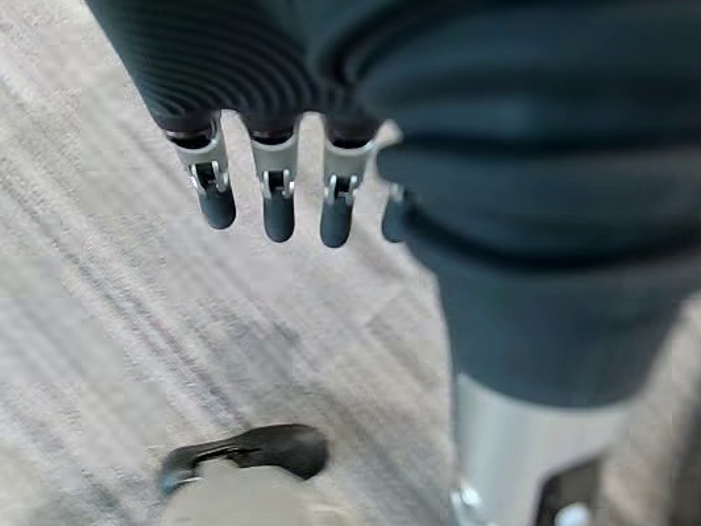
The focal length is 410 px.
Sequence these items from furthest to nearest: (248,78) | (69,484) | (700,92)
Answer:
(69,484), (248,78), (700,92)

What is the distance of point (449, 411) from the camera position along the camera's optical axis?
505 millimetres

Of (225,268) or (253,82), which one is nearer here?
(253,82)

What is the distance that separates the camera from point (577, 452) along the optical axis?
7.3 centimetres

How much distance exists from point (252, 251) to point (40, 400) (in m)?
0.278

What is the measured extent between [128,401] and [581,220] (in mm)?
504

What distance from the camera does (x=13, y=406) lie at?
0.417m

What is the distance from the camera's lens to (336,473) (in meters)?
0.459

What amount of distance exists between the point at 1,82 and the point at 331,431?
22.43 inches

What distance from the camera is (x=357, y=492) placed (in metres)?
0.458

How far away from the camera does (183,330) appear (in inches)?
18.41

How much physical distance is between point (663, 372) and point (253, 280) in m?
0.589

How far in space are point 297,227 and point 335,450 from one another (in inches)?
10.89

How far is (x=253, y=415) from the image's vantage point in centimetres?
45.8

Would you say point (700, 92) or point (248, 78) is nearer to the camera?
point (700, 92)

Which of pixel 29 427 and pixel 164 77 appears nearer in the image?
pixel 164 77

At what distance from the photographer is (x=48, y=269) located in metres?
0.458

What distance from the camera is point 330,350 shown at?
49.5 centimetres

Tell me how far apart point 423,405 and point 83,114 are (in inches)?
21.51

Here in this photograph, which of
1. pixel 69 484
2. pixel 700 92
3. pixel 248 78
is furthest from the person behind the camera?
pixel 69 484

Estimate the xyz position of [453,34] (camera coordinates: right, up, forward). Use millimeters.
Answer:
(10, 22, 42)

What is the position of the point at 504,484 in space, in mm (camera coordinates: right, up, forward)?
(33, -48, 86)

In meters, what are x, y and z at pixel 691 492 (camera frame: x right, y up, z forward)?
(0.470, -0.317, 0.546)
